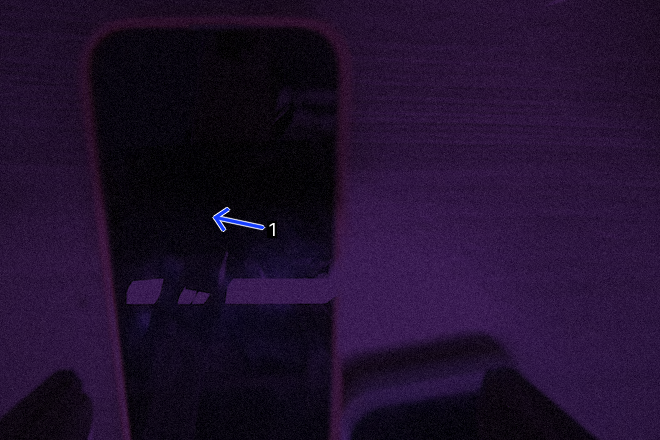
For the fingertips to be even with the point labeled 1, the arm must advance 44 mm.
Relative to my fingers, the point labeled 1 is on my left.
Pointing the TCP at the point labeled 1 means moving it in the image up.
